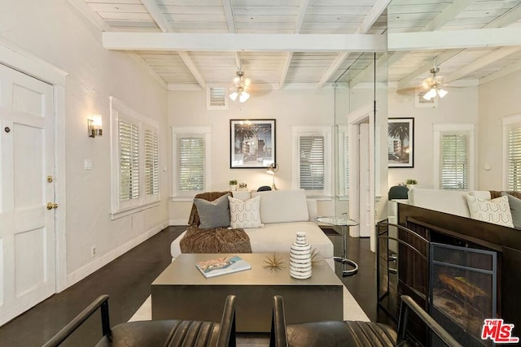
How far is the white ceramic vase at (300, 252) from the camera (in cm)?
196.6
